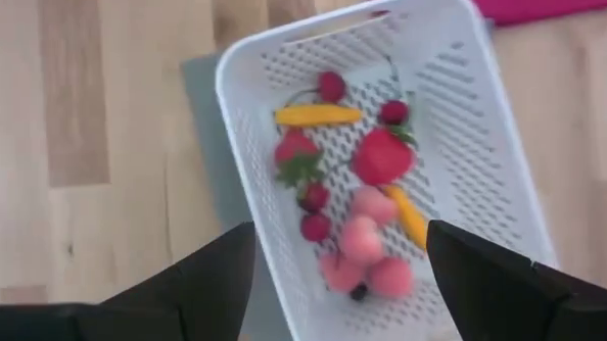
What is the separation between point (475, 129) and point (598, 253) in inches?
7.02

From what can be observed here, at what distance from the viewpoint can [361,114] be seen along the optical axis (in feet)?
0.823

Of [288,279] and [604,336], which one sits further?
[288,279]

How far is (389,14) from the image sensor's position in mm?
191

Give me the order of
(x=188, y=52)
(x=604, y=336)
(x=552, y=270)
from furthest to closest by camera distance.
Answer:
(x=188, y=52), (x=552, y=270), (x=604, y=336)

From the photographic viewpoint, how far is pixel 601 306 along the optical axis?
0.052 meters

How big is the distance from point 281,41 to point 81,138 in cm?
18.2

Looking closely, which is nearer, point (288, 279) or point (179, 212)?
point (288, 279)

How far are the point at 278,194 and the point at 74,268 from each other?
16.8 centimetres

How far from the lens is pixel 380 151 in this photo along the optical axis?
23.3cm

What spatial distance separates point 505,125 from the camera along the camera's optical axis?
7.14 inches

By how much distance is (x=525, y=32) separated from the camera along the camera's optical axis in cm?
27.1

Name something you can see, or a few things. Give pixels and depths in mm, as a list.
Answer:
- tupperware [473, 153]: 214 mm

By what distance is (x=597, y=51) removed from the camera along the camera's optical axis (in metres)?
0.272

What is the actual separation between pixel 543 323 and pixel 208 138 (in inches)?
9.35

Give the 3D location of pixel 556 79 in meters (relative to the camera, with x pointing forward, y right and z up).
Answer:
(0.270, 0.211, 0.076)

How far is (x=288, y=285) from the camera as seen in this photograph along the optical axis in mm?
200

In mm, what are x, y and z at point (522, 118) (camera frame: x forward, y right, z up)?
(269, 181, 43)
